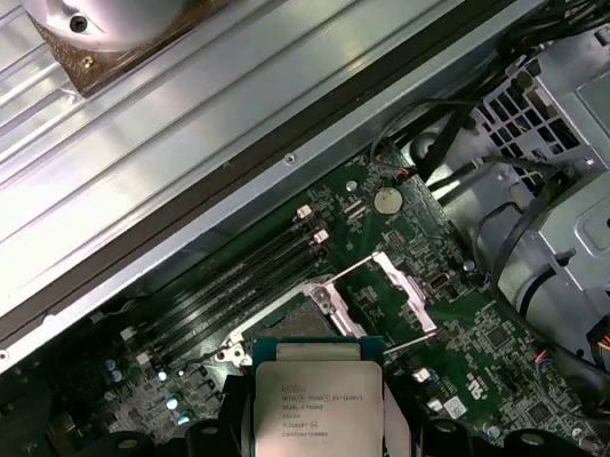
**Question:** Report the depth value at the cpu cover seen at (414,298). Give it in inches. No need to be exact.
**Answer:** 11 in

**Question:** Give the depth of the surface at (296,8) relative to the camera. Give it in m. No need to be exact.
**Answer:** 0.35 m

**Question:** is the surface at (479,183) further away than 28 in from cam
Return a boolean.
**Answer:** false

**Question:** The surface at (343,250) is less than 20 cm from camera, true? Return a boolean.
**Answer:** false

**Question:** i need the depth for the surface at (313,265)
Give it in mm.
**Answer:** 325 mm

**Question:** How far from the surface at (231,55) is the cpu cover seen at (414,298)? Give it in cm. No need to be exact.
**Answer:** 23 cm

